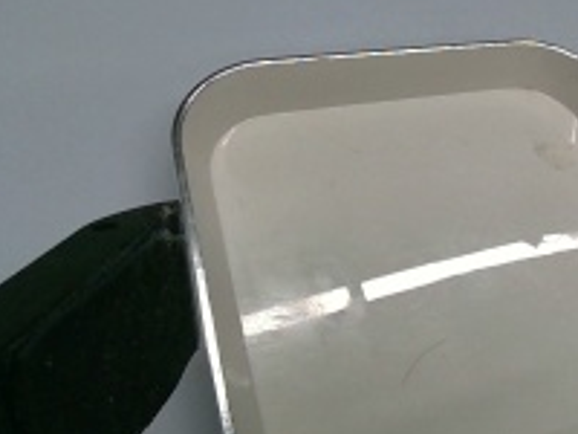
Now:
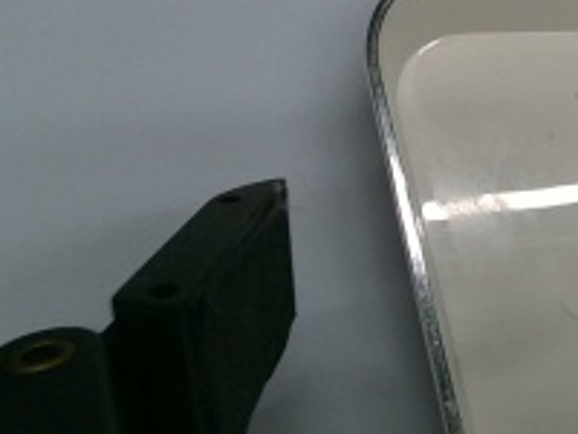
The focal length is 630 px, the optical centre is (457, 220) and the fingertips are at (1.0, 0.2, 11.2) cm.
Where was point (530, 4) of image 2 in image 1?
[313, 89]
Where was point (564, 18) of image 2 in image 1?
[346, 97]
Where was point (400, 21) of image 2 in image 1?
[200, 118]
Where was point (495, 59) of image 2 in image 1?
[290, 133]
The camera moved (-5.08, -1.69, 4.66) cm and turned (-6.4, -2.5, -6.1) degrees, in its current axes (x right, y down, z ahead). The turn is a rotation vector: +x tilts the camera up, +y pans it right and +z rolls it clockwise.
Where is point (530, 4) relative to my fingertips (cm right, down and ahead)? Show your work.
Same point in image 1: (313, 89)
Lens distortion: small
Without the rotation = (313, 89) rotated by (6.4, 2.5, 6.1) degrees = (356, 1)
Shift in x = 356 − 530 = -174 px
Pixels from centre = 356 − 457 = -101 px
Depth = (focal length × move right − pixels from centre × move ahead) ÷ shift = (630 × (-5.08) − (-101) × 4.66) ÷ (-174) = (-3200.4 − (-470.66)) ÷ (-174) = -2729.74 ÷ (-174) = 15.7 cm
Right of the camera = (x − centre x) × depth ÷ focal length = (530 − 457) × 15.7 ÷ 630 = 1.8 cm
Down from the camera = (y − centre y) × depth ÷ focal length = (4 − 220) × 15.7 ÷ 630 = -5.4 cm
Offset = (right, down, depth) − fingertips = (1.8, -5.4, 15.7) − (1.0, 0.2, 11.2) = (0.8, -5.6, 4.5) cm
Would the fingertips close on that exact spot? no
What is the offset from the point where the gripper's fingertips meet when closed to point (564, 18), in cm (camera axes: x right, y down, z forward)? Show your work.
Same point in image 1: (346, 97)
Lens distortion: small
Without the rotation = (346, 97) rotated by (6.4, 2.5, 6.1) degrees = (389, 13)
Shift in x = 389 − 564 = -175 px
Pixels from centre = 389 − 457 = -68 px
Depth = (focal length × move right − pixels from centre × move ahead) ÷ shift = (630 × (-5.08) − (-68) × 4.66) ÷ (-175) = (-3200.4 − (-316.88)) ÷ (-175) = -2883.52 ÷ (-175) = 16.5 cm
Right of the camera = (x − centre x) × depth ÷ focal length = (564 − 457) × 16.5 ÷ 630 = 2.8 cm
Down from the camera = (y − centre y) × depth ÷ focal length = (18 − 220) × 16.5 ÷ 630 = -5.3 cm
Offset = (right, down, depth) − fingertips = (2.8, -5.3, 16.5) − (1.0, 0.2, 11.2) = (1.8, -5.5, 5.3) cm
Would the fingertips close on that exact spot? no
